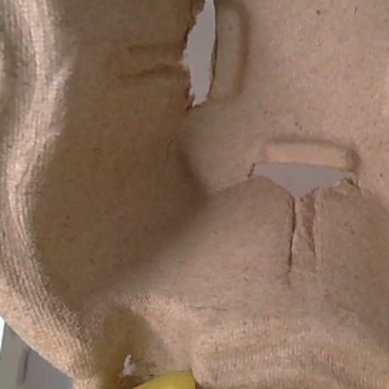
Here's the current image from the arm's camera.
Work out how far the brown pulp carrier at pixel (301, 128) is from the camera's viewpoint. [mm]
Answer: 101mm.
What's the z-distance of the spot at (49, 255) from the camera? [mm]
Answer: 84mm.
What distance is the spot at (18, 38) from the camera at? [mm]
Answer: 73mm.
